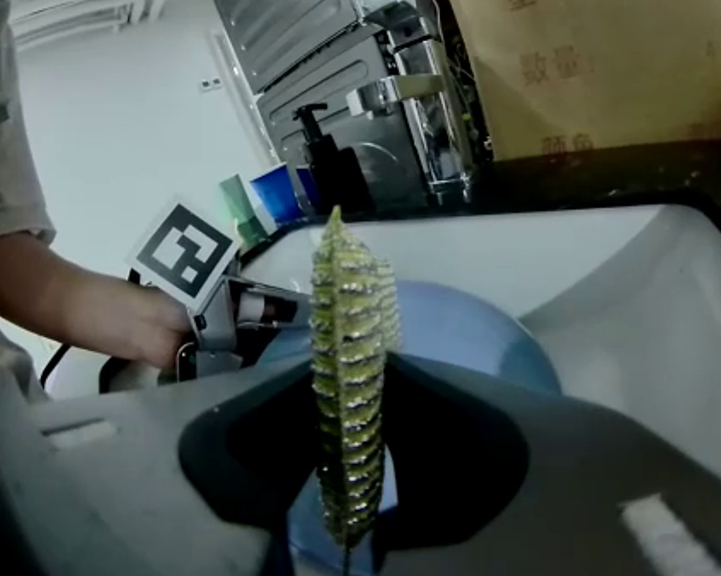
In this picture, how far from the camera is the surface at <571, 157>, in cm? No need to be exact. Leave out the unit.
19
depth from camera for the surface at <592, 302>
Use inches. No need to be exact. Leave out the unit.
7
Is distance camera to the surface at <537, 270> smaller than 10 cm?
no
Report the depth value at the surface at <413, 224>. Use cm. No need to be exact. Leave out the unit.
25
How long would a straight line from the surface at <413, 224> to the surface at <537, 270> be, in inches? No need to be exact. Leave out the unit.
5
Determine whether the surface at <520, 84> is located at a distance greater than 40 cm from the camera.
no
